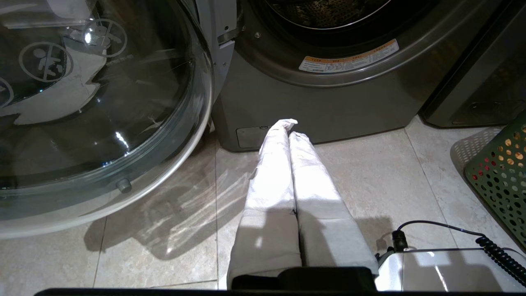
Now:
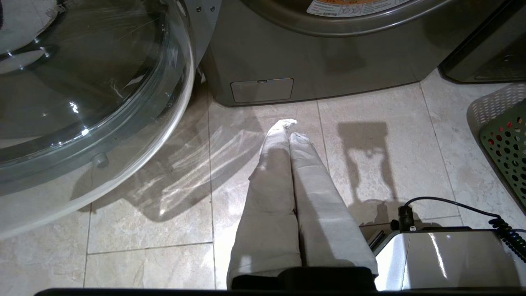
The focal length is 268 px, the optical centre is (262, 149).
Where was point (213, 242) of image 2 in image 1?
[217, 280]
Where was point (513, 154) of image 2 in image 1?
[495, 187]
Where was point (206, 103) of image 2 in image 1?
[214, 149]
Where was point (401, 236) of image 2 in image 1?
[395, 255]
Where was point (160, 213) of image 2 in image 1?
[167, 252]
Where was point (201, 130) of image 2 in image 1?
[209, 173]
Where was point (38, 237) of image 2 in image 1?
[45, 278]
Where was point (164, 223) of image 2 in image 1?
[171, 262]
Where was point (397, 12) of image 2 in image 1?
[372, 68]
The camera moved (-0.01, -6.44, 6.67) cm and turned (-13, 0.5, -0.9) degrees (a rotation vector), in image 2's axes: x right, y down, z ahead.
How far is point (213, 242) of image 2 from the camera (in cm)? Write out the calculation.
Same point in image 1: (217, 280)
Lens distortion: small
Corrected for the turn = (217, 280) rotated by (13, -0.5, 0.9) degrees = (217, 211)
Disparity in y = 211 - 242 = -31 px
Pixels from centre = 211 - 149 = 62 px
Depth = (focal length * move down - pixels from centre * move ahead) / disparity = (268 * (-6.44) - 62 * 6.67) / (-31) = (-1725.92 - 413.54) / (-31) = -2139.46 / (-31) = 69.0 cm
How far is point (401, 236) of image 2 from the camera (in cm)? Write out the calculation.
Same point in image 1: (395, 255)
Lens distortion: small
Corrected for the turn = (395, 255) rotated by (13, -0.5, 0.9) degrees = (383, 191)
Disparity in y = 191 - 236 = -45 px
Pixels from centre = 191 - 149 = 42 px
Depth = (focal length * move down - pixels from centre * move ahead) / disparity = (268 * (-6.44) - 42 * 6.67) / (-45) = (-1725.92 - 280.14) / (-45) = -2006.06 / (-45) = 44.6 cm
